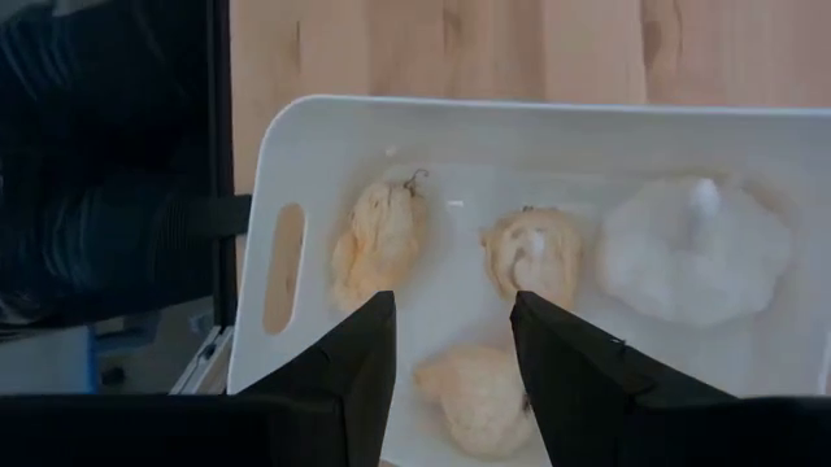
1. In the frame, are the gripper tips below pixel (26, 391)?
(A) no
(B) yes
A
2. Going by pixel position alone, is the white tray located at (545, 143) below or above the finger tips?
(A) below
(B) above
B
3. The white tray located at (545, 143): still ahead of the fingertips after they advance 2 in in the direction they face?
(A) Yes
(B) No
A
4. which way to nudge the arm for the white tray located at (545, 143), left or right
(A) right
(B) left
A
